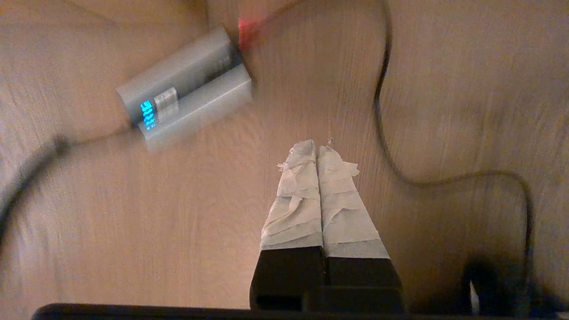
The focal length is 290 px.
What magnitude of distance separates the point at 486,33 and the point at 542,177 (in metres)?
0.29

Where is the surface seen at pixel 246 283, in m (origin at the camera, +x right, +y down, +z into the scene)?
(-0.082, 0.250, 0.593)

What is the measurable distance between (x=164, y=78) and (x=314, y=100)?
0.26m

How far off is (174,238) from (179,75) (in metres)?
0.32

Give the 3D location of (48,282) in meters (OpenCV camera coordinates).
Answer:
(-0.513, 0.258, 0.616)

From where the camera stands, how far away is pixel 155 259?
1.950ft

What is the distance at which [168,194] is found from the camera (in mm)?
568

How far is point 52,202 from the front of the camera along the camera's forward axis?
58.5cm

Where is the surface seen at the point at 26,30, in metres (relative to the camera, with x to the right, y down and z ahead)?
(-0.474, -0.243, 0.525)

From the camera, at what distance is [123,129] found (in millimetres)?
548

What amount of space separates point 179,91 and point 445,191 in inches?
20.31

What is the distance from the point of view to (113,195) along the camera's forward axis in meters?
0.57

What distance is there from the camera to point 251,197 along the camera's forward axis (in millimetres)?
561

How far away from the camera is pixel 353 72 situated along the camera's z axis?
512mm

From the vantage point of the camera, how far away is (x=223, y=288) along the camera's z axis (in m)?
0.60

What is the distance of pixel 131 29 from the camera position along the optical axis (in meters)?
0.51

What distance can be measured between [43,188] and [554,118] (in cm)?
99.0

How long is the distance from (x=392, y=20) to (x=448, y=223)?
39.1cm
